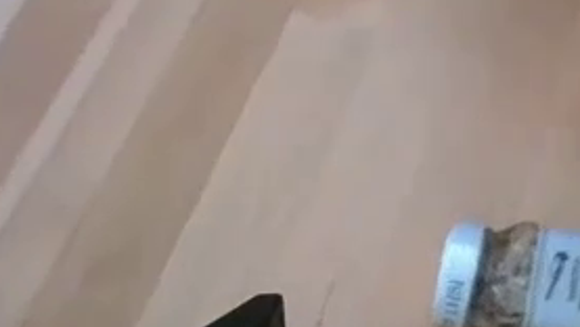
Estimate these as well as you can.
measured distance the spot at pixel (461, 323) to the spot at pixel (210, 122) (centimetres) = 16.3
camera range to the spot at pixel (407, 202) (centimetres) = 31.0
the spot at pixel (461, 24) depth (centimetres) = 34.7
